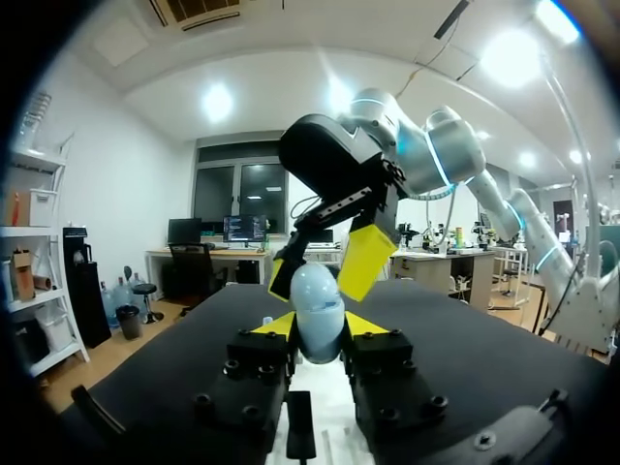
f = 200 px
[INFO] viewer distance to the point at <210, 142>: 102.1 in
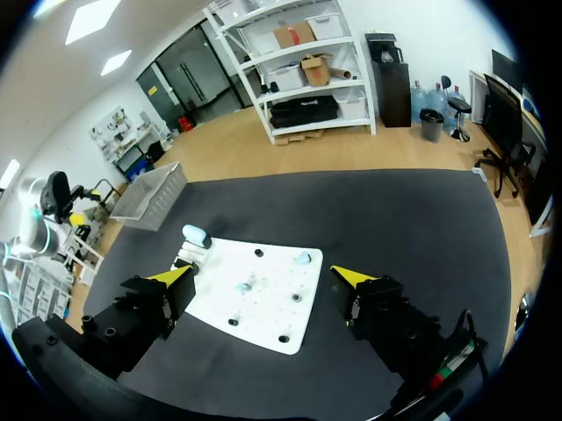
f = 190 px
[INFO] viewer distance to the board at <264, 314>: 9.2 in
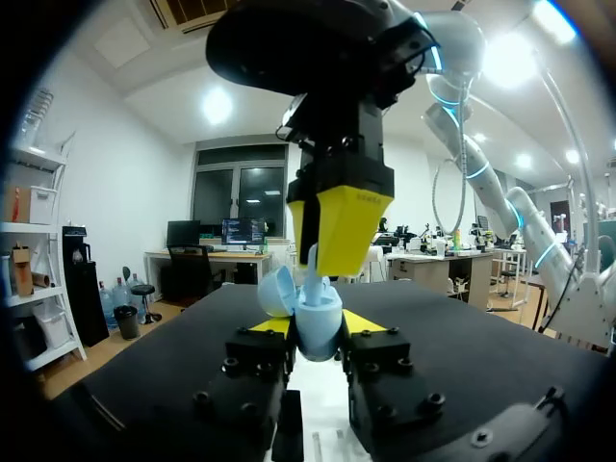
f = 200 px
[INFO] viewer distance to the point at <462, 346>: 8.4 in
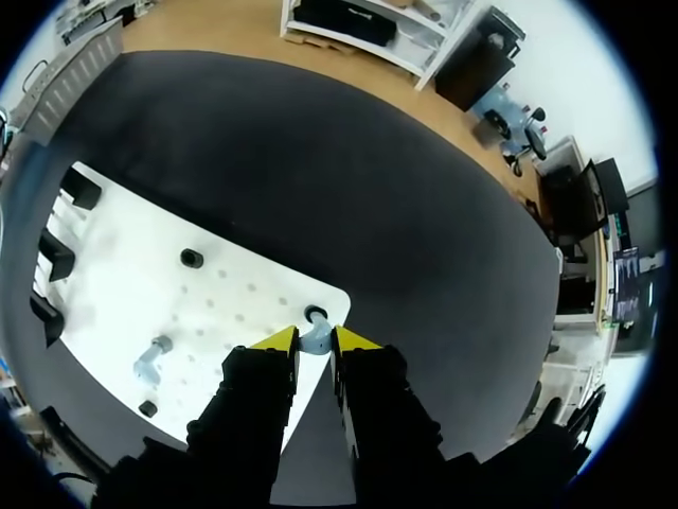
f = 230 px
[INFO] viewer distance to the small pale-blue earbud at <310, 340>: 4.2 in
